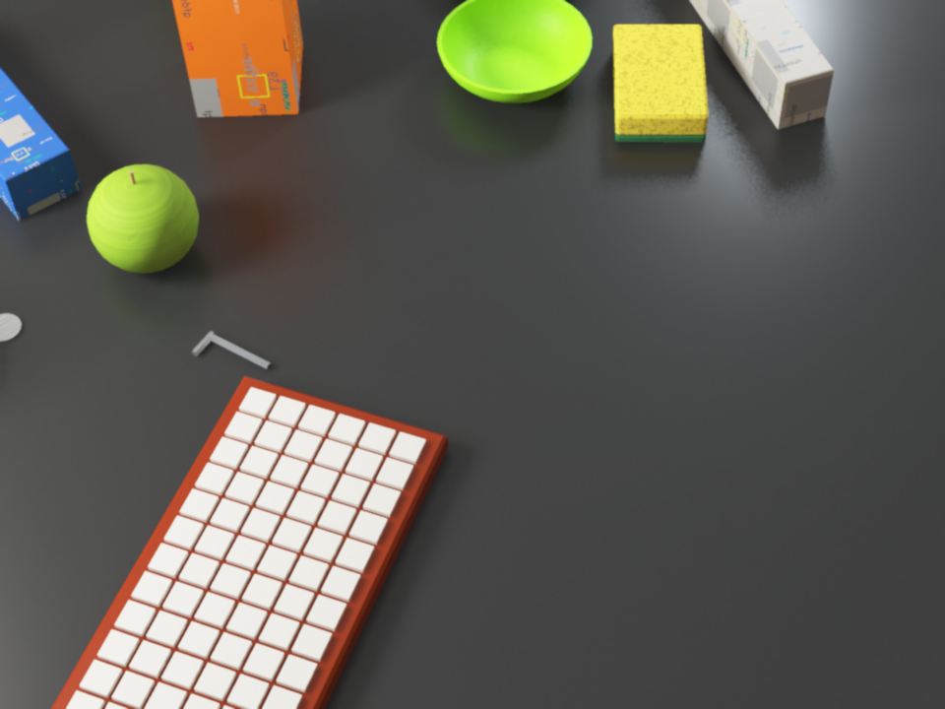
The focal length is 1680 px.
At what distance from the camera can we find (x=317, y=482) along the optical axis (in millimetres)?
949

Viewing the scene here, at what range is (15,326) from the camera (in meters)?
1.045

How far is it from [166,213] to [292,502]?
0.689 ft

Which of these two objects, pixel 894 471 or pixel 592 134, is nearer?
pixel 894 471

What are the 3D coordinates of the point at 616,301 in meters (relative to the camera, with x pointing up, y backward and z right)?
(0.033, -1.046, 0.090)

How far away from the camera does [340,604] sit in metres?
0.900

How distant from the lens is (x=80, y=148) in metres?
1.143

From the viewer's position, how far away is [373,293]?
1056mm

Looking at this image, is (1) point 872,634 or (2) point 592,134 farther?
(2) point 592,134

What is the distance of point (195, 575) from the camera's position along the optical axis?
91.3 centimetres

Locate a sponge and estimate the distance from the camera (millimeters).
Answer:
[660,83], 1131 millimeters

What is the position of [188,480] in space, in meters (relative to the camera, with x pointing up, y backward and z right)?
(-0.071, -0.955, -0.161)

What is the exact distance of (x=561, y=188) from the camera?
3.632ft

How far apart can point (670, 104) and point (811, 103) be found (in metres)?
0.096

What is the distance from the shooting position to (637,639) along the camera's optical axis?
2.955ft

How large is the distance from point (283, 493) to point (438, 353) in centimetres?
14.1

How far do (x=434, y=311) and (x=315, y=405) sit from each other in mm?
107

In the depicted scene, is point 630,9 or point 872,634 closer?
point 872,634
